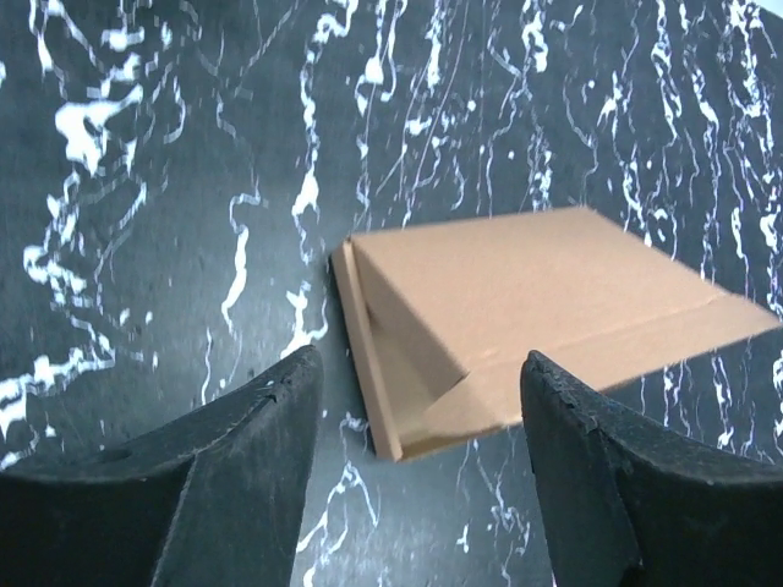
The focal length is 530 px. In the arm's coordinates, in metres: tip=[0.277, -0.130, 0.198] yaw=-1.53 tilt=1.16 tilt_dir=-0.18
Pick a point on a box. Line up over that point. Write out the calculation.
Box: pixel (531, 306)
Spot straight below the gripper: (287, 392)
Gap right in the picture: about 0.099 m
Gap up in the picture: about 0.040 m
Picture right, in the arm's axes = (cos(yaw), sin(yaw)) = (cos(-1.53), sin(-1.53)) = (0.041, -0.999)
Picture up, in the arm's axes = (-sin(yaw), cos(yaw)) = (0.999, 0.041)
Move = gap right * picture right + gap up * picture up = 0.099 * (0.041, -0.999) + 0.040 * (0.999, 0.041) = (0.044, -0.097) m
New position = tip + move = (0.277, -0.130) + (0.044, -0.097) = (0.321, -0.227) m
Length of the move = sqrt(0.044^2 + (-0.097)^2) = 0.107 m
Lined up already (within 0.02 m)? 0.107 >= 0.02, so no
